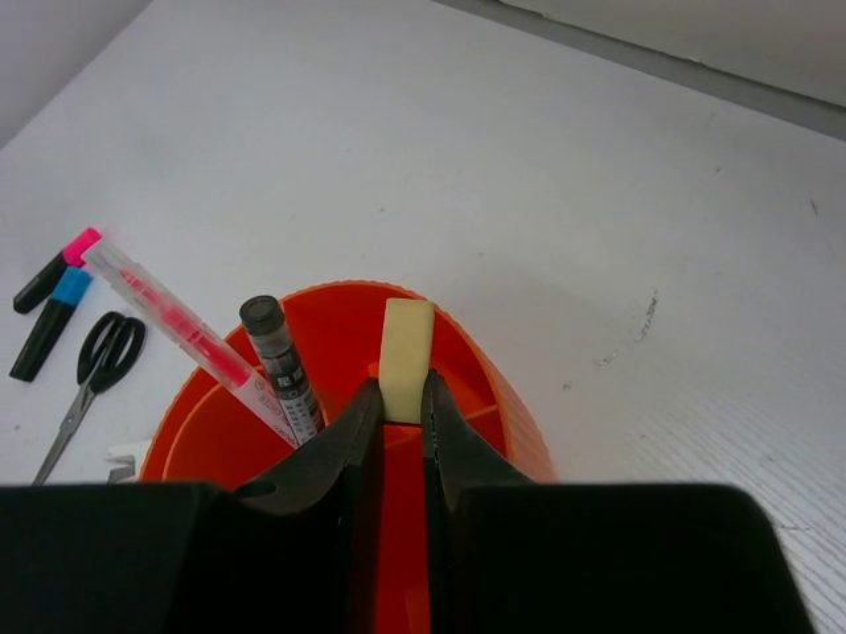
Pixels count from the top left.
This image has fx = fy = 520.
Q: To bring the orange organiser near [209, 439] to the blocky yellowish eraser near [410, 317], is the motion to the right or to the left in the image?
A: right
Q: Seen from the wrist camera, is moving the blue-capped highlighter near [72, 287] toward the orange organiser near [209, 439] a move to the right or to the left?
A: right
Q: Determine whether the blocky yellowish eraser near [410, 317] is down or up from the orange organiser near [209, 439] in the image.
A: up
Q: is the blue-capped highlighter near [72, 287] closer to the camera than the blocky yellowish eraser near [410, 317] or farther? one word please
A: farther
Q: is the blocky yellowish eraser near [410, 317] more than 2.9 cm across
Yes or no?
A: No
